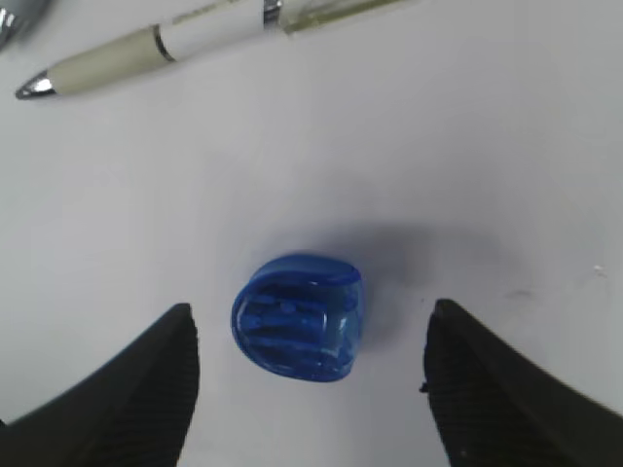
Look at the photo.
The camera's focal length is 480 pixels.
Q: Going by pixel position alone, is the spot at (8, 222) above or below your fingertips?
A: The spot at (8, 222) appears above the fingertips in the camera image.
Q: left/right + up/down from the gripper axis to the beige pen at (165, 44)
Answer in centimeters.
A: To center the beige pen at (165, 44) on the tool axis, the gripper moves 4 centimeters left and 6 centimeters up.
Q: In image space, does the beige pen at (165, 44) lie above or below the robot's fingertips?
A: In the image, the beige pen at (165, 44) is above the robot's fingertips.
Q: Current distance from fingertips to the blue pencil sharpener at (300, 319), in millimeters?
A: About 28 millimeters straight-line.
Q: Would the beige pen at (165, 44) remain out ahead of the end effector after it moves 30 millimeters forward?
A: yes
